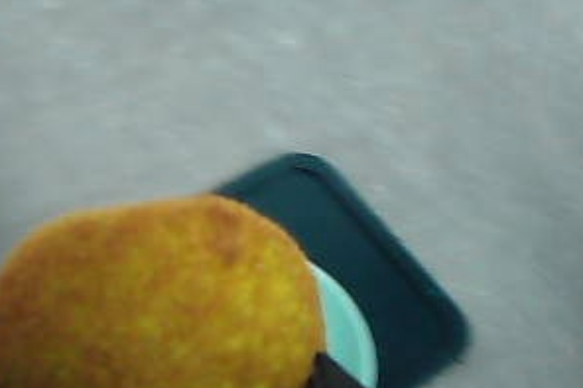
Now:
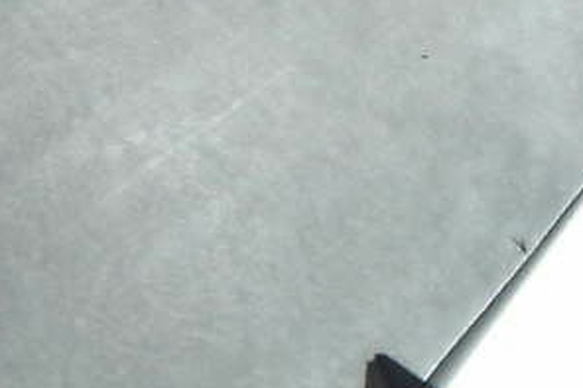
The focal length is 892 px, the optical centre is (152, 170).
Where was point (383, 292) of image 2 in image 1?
out of view
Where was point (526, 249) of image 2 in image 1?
out of view
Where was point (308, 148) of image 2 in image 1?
out of view
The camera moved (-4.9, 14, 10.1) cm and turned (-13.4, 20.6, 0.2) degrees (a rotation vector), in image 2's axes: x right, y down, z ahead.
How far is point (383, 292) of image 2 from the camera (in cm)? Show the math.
Match in image 1: out of view, so can't triangulate
Estimated depth ≈ 39.7 cm
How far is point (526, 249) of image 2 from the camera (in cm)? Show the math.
Match in image 1: out of view, so can't triangulate
Estimated depth ≈ 44.4 cm
